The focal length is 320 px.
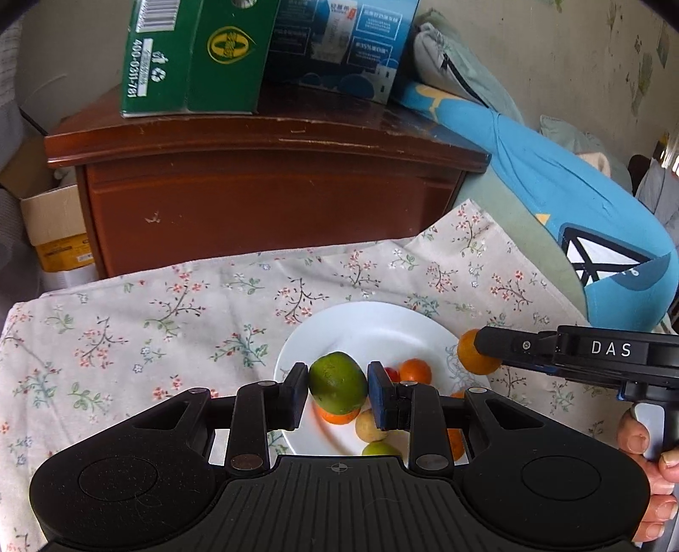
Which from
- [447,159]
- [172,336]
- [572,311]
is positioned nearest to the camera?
[172,336]

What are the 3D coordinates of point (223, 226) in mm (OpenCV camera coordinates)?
(-118, -67, 299)

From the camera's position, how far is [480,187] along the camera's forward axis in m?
0.39

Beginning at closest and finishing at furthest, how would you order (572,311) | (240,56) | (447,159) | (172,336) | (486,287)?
(240,56), (172,336), (572,311), (447,159), (486,287)

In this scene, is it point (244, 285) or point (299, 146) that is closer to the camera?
point (299, 146)

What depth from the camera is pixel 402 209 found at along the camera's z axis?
0.39 m

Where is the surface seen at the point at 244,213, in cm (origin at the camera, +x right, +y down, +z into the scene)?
(-9.5, -7.9, 29.8)

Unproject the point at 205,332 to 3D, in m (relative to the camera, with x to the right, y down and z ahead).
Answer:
(-0.121, 0.035, 0.264)

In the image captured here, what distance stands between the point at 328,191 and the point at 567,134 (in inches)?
38.72

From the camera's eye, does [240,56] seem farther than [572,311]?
No

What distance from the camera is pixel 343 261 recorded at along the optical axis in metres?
0.38

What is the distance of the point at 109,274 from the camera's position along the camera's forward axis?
27.0cm

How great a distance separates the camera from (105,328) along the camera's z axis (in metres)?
0.23

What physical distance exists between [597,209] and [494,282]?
165 millimetres

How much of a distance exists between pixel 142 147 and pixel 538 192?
1.337 ft

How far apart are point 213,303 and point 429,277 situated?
10.44 inches

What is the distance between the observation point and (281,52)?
0.39m

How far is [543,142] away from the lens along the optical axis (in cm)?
29.7

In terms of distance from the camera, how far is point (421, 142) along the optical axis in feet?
0.99

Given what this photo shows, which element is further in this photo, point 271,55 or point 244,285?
point 271,55

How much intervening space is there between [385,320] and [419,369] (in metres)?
0.07

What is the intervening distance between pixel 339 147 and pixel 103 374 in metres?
0.29

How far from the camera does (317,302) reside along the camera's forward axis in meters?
0.32
